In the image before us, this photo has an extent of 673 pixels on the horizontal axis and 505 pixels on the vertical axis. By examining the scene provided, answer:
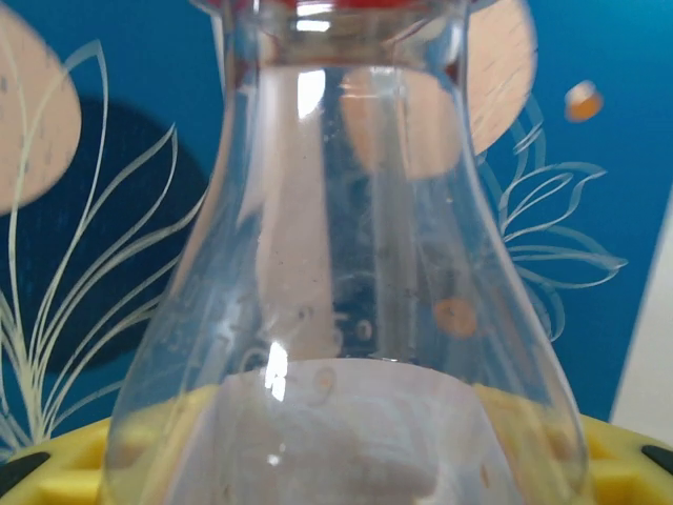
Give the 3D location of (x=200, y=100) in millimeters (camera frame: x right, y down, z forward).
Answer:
(-92, -102, 277)

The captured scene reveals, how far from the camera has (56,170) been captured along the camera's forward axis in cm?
21.6

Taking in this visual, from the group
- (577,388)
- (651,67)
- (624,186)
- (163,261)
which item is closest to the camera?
(163,261)

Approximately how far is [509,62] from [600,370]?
0.35 m

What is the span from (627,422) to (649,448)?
1.716 feet

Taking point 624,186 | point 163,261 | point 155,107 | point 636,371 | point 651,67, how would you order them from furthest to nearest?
point 636,371 > point 624,186 > point 651,67 > point 163,261 > point 155,107

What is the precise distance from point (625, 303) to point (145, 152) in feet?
1.53

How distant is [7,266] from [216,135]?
0.15 meters

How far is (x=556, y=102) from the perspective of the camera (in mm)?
397

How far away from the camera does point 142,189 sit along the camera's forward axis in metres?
0.26

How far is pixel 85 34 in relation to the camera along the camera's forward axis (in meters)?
0.21

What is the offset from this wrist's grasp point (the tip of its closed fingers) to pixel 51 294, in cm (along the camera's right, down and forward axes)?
(-15.8, -1.2, 13.0)

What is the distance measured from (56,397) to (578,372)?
1.685 feet

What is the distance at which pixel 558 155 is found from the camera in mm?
412

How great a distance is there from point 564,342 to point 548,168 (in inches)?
8.08

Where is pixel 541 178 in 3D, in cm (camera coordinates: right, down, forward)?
(21.3, -7.7, 42.9)

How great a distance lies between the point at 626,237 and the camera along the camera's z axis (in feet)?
1.32

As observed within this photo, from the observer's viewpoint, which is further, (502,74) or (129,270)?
(502,74)

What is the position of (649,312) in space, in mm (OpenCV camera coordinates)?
(318, 62, 417)

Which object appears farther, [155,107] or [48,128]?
[155,107]

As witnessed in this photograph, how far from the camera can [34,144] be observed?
0.20 meters

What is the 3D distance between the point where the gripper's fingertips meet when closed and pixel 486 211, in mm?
424

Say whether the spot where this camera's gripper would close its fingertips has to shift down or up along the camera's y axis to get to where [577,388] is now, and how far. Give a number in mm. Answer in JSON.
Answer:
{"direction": "down", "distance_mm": 129}

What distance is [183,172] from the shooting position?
279 millimetres

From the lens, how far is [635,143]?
14.67 inches

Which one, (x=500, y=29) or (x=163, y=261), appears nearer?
(x=163, y=261)

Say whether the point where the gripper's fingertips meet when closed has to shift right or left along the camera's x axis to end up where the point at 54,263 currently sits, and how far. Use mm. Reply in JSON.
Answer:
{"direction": "left", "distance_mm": 155}
